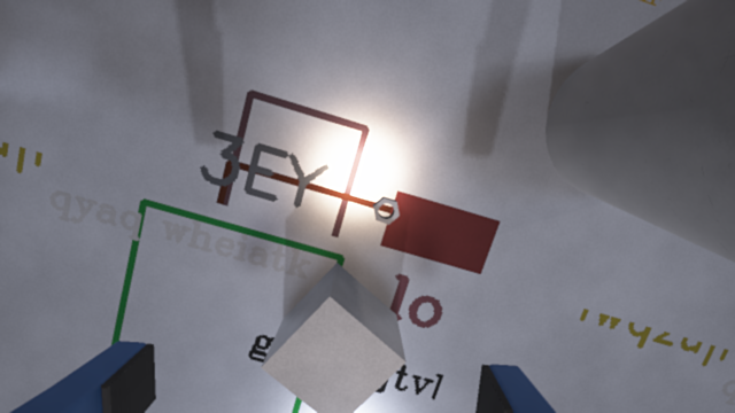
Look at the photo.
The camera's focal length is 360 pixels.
Distance and direction, both horizontal and vertical, from the gripper's aim to the nut?
a: left 2 cm, then up 4 cm b: right 2 cm, then down 4 cm c: right 2 cm, then up 4 cm d: left 2 cm, then down 4 cm

c

Distance and direction, both horizontal and vertical, from the gripper's aim to pixel <515, 173>?
a: right 7 cm, then down 5 cm b: left 7 cm, then down 5 cm c: right 7 cm, then up 5 cm d: left 7 cm, then up 5 cm

c

Distance and direction, both horizontal and vertical, from the gripper's aim to pixel <346, 116>?
a: right 1 cm, then up 8 cm b: right 1 cm, then down 8 cm

a

Distance and direction, both horizontal and vertical, from the gripper's aim to pixel <213, 411>?
a: left 6 cm, then down 5 cm b: right 6 cm, then up 5 cm c: left 6 cm, then up 5 cm d: right 6 cm, then down 5 cm

a

How far ahead, along the approach direction, is the block from the gripper fingers? A rough figure will do.

2 cm

Along the direction of approach, how far does the nut lie ahead of the tips?
a: 2 cm b: 5 cm c: 1 cm d: 3 cm

b

How much more must the gripper move forward for its fingers to be level with pixel <346, 116>?
a: 3 cm b: 6 cm

b

